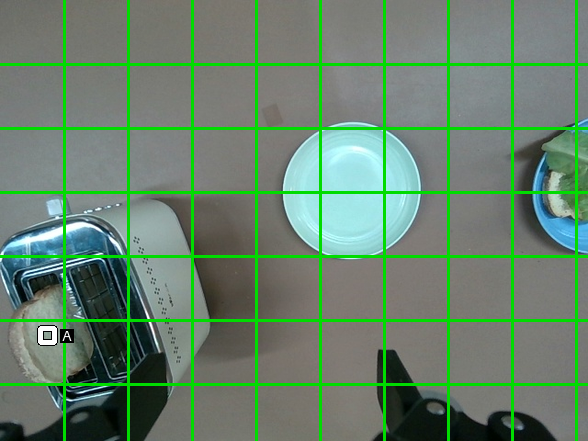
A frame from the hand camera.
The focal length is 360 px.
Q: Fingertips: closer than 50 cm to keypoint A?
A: yes
